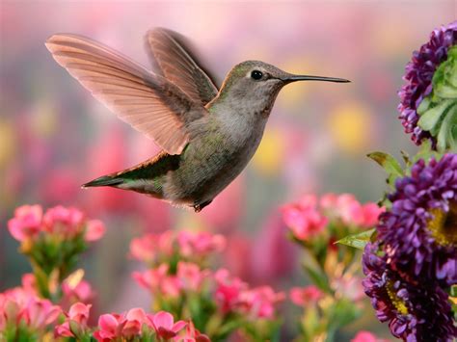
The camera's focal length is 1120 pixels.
(1) How long would the flower cluster @ 328,216 be if I held it up to a ruler, in cm? Return JSON.
Solution: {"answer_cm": 3.6}
(2) how far away is the flower cluster @ 328,216 from the camera in this shot
Measure in cm. Return JSON.
Solution: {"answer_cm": 41.5}
